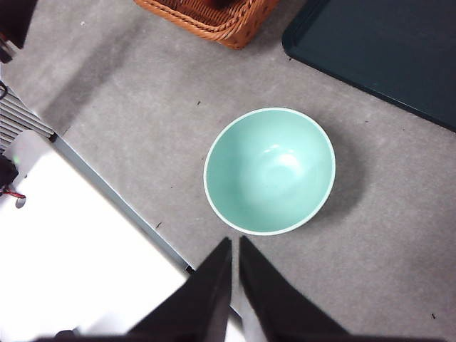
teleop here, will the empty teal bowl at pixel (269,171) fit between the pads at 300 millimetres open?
Yes

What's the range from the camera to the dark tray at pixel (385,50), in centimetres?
Approx. 33.8 centimetres

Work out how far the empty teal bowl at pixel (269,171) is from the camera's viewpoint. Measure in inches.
Approx. 13.5 inches

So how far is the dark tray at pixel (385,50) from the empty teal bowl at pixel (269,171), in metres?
Approx. 0.175 metres

